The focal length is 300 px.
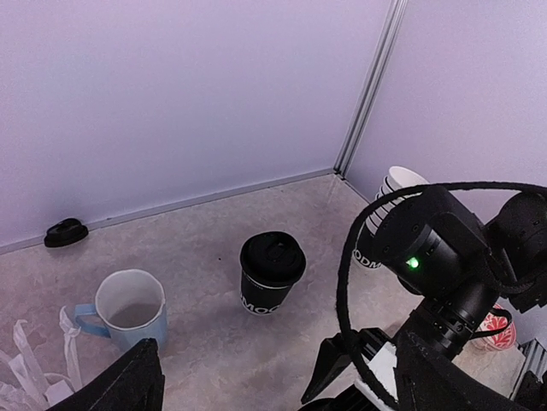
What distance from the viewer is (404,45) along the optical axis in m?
0.641

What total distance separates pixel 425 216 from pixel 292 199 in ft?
1.734

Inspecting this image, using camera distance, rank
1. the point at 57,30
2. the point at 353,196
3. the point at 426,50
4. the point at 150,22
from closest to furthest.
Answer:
the point at 57,30, the point at 150,22, the point at 426,50, the point at 353,196

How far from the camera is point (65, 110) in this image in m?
0.378

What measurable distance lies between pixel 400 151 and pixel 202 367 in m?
0.675

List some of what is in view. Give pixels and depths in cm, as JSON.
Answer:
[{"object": "light blue handled mug", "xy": [128, 304], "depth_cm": 34.8}]

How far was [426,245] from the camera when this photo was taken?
0.181 meters

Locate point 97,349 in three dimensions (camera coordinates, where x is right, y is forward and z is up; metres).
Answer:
(-0.245, 0.335, -0.198)

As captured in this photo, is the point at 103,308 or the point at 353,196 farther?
the point at 353,196

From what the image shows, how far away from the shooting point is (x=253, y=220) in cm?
61.8

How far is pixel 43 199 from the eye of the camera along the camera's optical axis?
1.425 ft

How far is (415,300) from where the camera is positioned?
0.537 metres

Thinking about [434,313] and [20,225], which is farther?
[20,225]

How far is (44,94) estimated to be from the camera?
342 mm

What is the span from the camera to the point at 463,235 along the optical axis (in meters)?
0.176

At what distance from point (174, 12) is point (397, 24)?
1.810 ft

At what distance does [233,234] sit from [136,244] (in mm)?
186

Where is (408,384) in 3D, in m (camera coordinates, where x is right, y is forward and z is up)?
(0.044, 0.082, -0.059)
